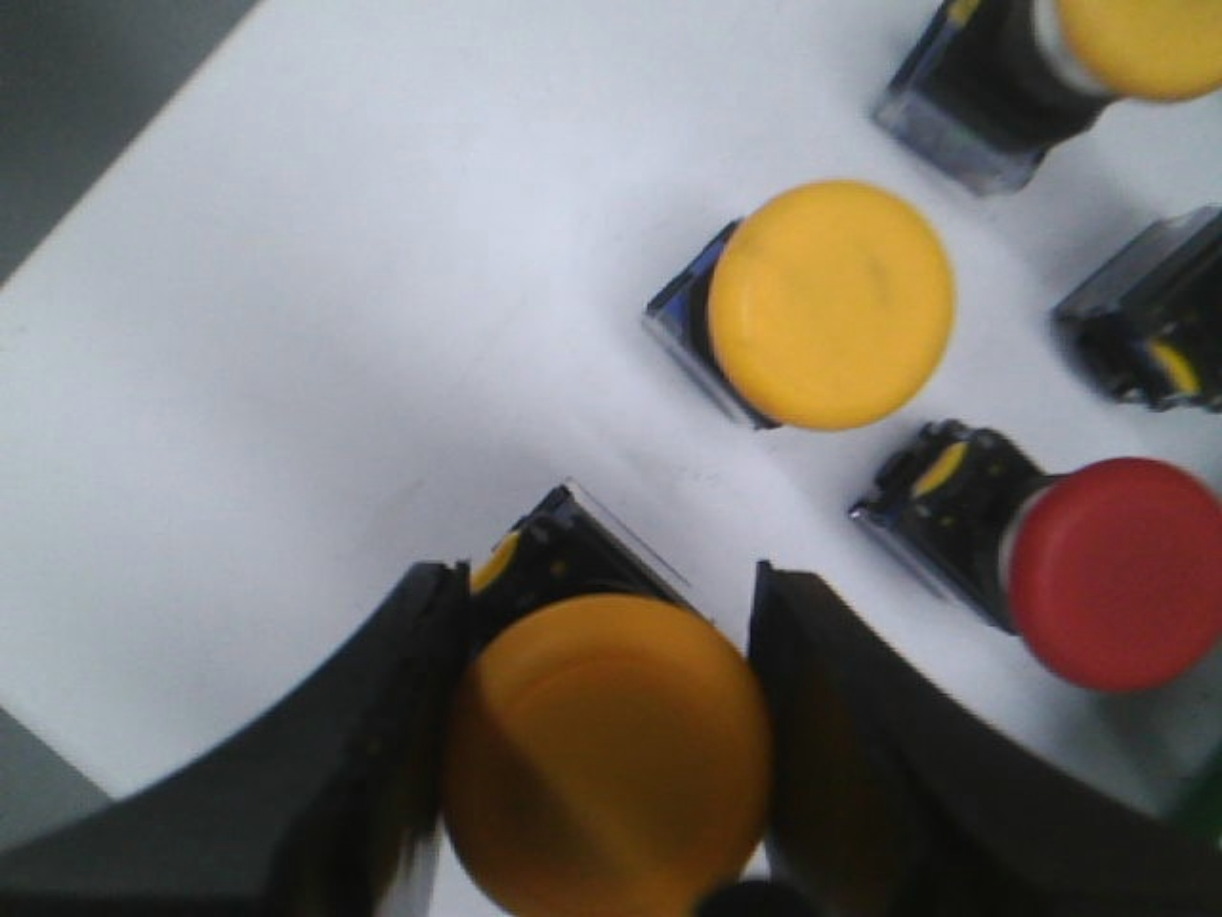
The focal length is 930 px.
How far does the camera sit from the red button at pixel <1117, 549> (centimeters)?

14.9 cm

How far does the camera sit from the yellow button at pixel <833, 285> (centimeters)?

14.4 cm

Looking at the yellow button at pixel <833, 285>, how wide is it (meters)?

0.038 m

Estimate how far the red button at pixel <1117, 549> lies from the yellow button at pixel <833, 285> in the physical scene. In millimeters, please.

62 mm

